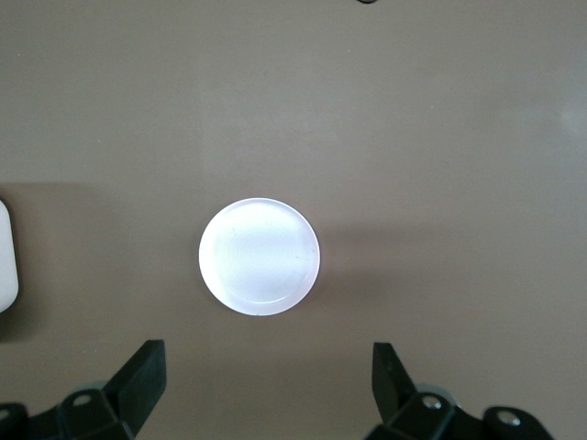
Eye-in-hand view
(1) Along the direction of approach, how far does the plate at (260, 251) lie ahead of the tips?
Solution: 39.4 cm along the approach axis.
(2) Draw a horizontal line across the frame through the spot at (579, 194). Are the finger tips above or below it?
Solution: The finger tips appear below the spot at (579, 194) in the frame.
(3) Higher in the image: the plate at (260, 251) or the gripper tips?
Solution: In the image, the plate at (260, 251) appears higher than the gripper tips.
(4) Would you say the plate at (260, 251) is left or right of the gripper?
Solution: Going by the photo, left.
